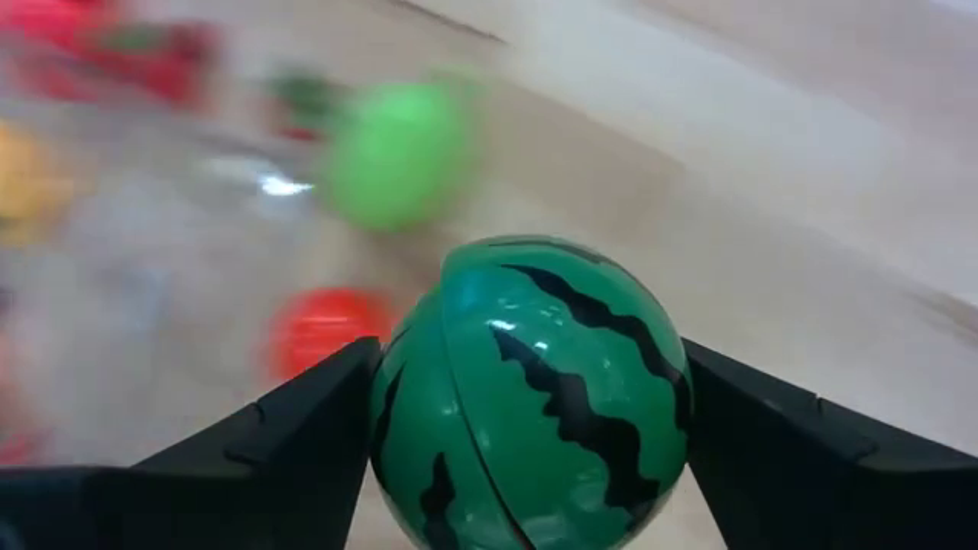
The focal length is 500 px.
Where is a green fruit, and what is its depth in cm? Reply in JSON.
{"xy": [531, 399], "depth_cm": 7.5}
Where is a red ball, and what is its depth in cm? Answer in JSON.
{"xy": [330, 315], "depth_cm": 21.0}
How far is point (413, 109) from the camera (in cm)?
19.3
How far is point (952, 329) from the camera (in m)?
0.18
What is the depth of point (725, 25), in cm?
19.6
